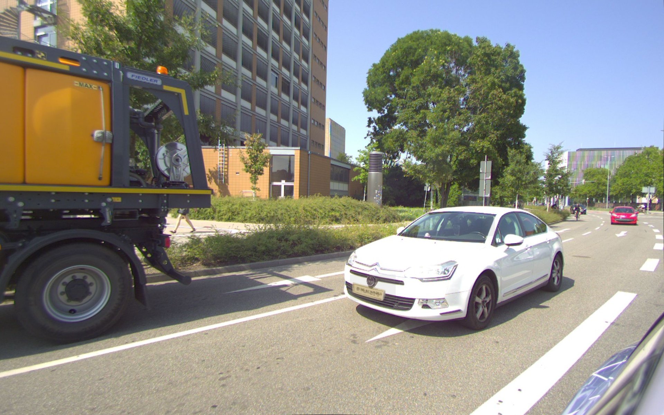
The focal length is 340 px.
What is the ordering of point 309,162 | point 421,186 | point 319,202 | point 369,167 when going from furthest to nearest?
point 421,186
point 309,162
point 369,167
point 319,202

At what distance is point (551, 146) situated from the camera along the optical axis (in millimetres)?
31652

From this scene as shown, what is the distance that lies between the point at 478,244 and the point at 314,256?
529cm

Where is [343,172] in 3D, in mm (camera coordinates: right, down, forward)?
(1734, -3201, 36138)

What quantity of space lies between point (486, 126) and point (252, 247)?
31598mm

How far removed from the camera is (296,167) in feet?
86.5

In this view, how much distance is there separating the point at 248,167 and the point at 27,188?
686 inches

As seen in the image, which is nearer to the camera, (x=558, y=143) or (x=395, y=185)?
(x=558, y=143)

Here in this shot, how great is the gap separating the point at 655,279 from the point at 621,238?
10.9m

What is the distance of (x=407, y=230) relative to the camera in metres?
5.72

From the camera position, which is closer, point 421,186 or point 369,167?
point 369,167

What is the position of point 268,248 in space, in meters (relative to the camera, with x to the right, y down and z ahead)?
(-1.50, 1.09, 8.65)

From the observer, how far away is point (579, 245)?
12641 mm

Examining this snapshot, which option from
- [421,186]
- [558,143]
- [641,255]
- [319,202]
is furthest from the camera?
[421,186]

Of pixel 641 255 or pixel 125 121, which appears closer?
pixel 125 121

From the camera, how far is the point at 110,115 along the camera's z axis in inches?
223

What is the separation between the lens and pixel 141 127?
614 centimetres

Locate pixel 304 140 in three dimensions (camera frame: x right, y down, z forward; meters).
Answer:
(-3.91, -10.04, 56.98)

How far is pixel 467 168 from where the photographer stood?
32.1 metres

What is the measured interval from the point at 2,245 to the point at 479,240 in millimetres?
5338

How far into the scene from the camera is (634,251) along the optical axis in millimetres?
11053

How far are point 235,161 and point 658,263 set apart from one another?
82.0 feet

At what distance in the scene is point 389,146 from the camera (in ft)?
135
